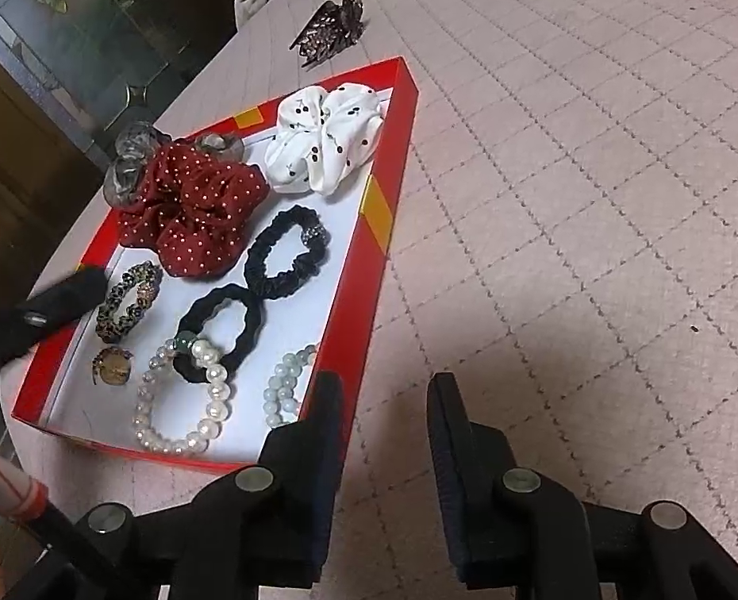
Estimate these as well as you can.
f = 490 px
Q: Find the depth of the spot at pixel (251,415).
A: 21.0 centimetres
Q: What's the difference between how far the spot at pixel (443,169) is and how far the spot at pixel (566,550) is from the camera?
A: 19.2 centimetres
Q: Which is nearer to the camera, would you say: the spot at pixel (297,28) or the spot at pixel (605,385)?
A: the spot at pixel (605,385)
